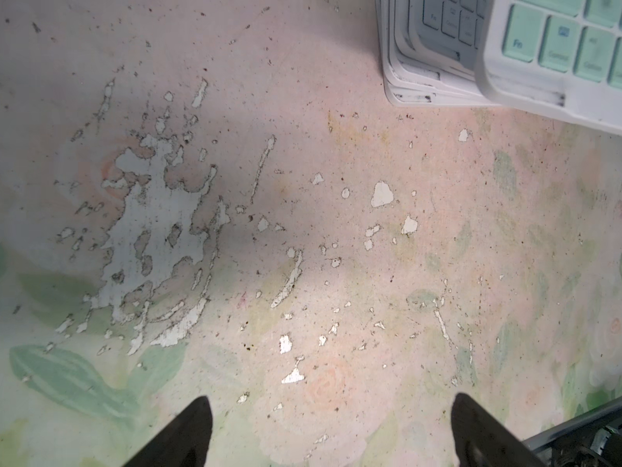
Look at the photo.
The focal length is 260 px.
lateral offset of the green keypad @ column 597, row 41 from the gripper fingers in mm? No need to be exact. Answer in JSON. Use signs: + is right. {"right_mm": 108}
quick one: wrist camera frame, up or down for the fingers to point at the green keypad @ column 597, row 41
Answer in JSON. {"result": "up"}
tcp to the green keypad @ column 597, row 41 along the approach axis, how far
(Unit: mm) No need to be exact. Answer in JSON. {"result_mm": 68}
